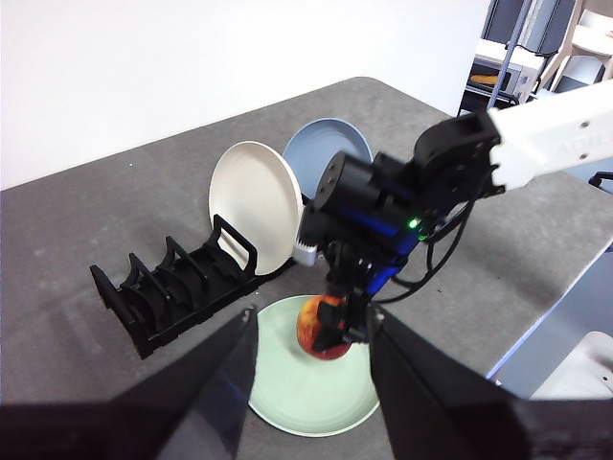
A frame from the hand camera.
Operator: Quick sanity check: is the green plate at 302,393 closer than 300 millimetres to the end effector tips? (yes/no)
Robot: no
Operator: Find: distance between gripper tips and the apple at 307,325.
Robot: That's about 15.8 inches.
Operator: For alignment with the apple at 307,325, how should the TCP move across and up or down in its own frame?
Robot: The in-plane displacement from the gripper axis to the apple at 307,325 amounts to 0.3 inches left and 8.6 inches down.
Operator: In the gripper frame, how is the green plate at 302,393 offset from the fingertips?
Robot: Move 0.6 inches left, 12.2 inches down and 12.8 inches forward.
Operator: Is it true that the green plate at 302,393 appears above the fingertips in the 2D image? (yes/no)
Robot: No.
